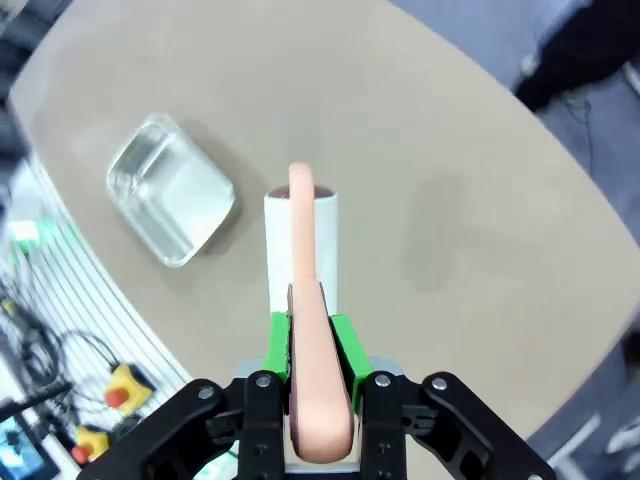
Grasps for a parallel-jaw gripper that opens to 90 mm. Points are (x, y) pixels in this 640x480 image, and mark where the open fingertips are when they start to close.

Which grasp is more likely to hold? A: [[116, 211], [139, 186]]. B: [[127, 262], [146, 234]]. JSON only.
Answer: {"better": "A", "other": "finger_hits_object"}

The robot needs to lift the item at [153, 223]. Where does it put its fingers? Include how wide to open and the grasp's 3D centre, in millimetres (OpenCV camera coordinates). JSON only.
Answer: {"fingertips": [[142, 243], [162, 216]], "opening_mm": 49, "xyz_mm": [-228, -23, 454]}

